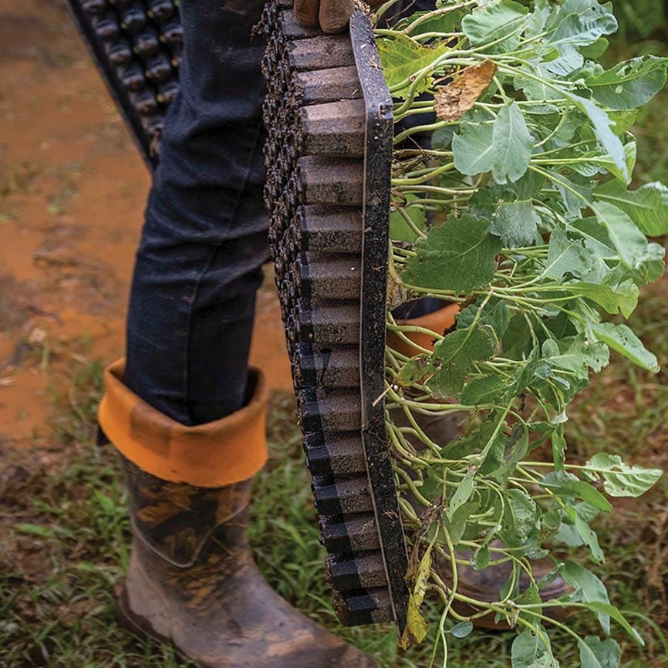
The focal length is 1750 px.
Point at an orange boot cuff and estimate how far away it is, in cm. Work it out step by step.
Position in the image: (183, 442)
Opposite edges: (99, 416), (266, 457)
Apparent span = √((266 − 99)² + (457 − 416)²) = 172 px
Actual span ≈ 17.1 cm
Depth = focal length × actual span ÷ apparent span = 1750 × 17.1 ÷ 172 = 174.0 cm
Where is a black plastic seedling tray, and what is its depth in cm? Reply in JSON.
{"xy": [336, 291], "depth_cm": 140.5}
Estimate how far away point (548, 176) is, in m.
1.401
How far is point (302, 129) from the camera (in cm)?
136.4
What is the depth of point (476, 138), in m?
1.353
